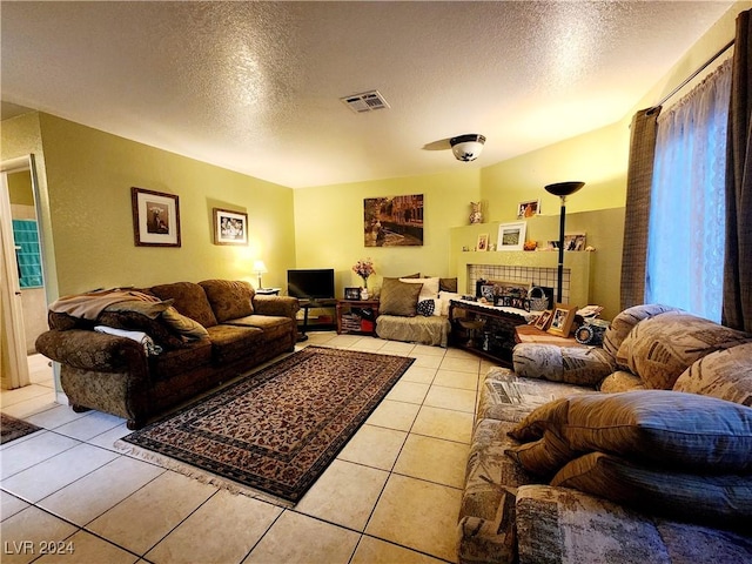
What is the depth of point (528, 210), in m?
3.585
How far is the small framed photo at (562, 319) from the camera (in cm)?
250.9
